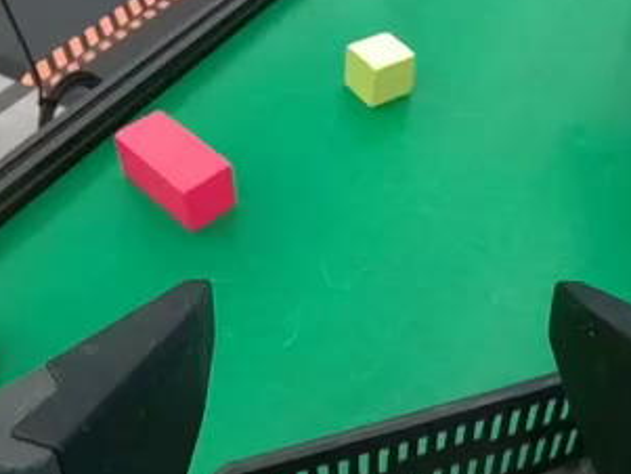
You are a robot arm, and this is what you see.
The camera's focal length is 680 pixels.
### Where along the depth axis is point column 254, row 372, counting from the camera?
Approx. 0.298 m

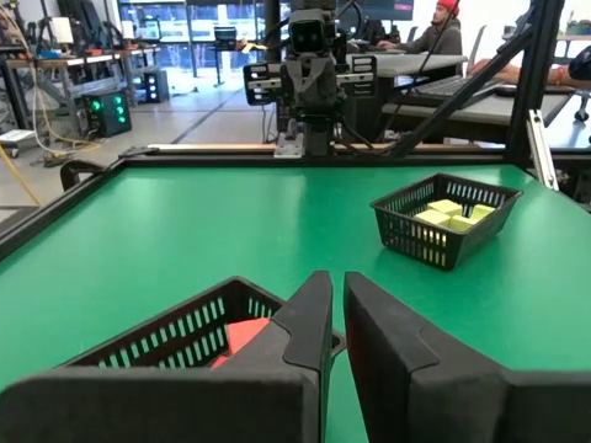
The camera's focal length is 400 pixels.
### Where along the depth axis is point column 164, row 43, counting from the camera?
Approx. 4.986 m

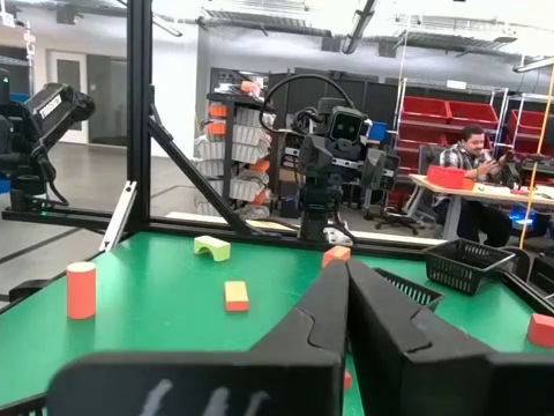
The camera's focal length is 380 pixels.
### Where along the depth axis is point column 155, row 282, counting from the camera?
Approx. 0.562 m

